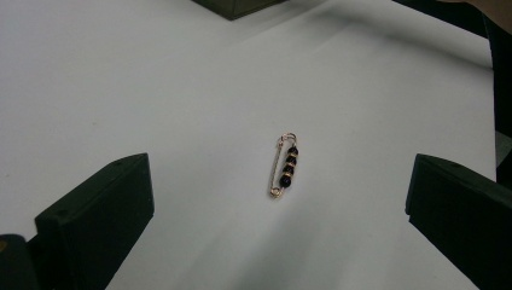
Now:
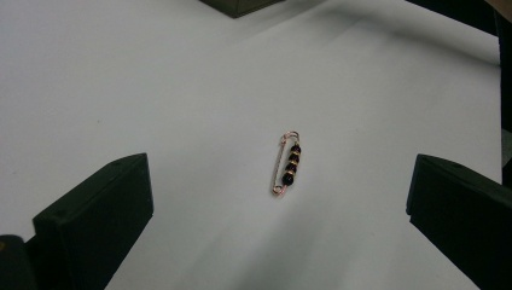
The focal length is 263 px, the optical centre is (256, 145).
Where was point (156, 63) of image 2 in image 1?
[152, 65]
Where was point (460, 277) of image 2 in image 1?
[457, 277]
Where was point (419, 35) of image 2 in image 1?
[413, 38]
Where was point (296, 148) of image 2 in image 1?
[293, 149]
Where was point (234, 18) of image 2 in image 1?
[231, 20]
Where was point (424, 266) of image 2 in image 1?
[421, 266]
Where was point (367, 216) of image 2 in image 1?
[365, 217]
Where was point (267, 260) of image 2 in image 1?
[265, 262]
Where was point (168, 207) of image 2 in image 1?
[165, 209]
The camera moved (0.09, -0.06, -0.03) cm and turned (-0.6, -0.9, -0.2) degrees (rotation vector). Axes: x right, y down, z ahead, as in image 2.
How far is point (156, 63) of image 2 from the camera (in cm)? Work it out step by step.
In image 1: (152, 65)
Lens distortion: small
Corrected for the turn = (152, 65) rotated by (0.6, 0.9, 0.2) degrees = (157, 62)
Disparity in x = 157 − 156 = 1 px, too small to triangulate
Depth by eye ≈ 22.4 cm
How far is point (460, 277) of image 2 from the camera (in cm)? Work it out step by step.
In image 1: (457, 277)
Lens distortion: small
Corrected for the turn = (457, 277) rotated by (0.6, 0.9, 0.2) degrees = (462, 276)
Disparity in x = 462 − 460 = 2 px, too small to triangulate
Depth by eye ≈ 15.4 cm
